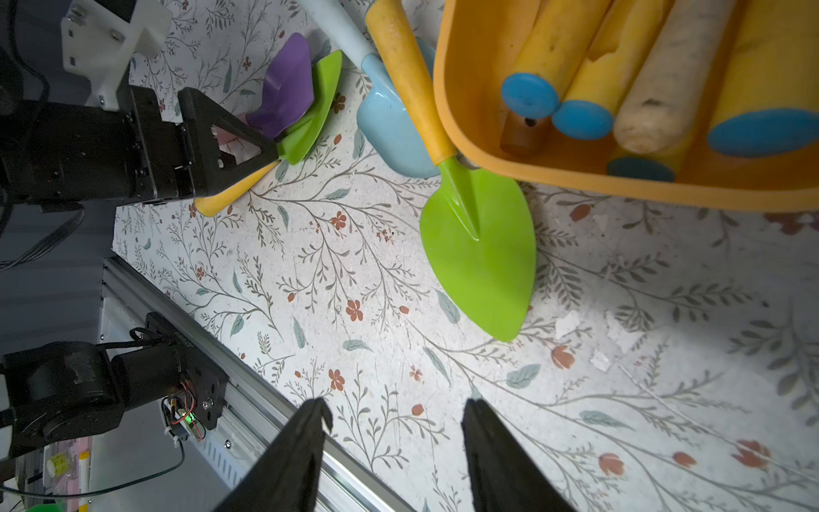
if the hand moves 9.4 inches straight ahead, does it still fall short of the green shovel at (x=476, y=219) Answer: nope
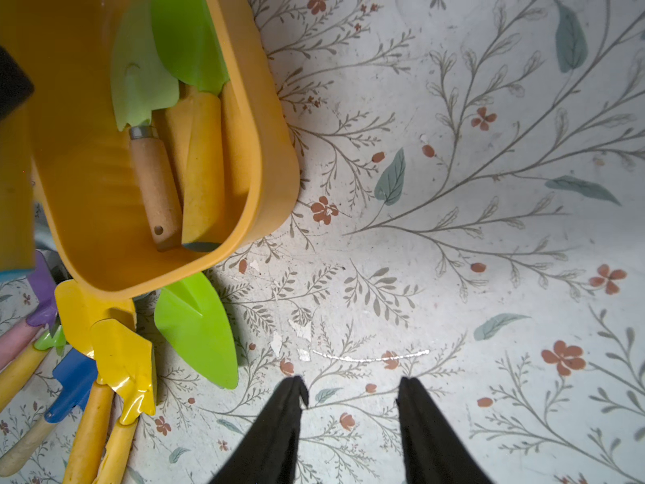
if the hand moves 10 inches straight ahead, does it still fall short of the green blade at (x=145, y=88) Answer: nope
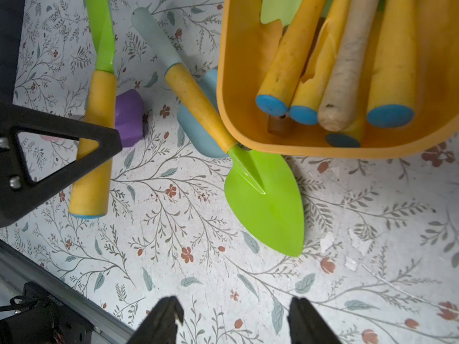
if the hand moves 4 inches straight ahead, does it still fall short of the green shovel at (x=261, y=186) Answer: yep
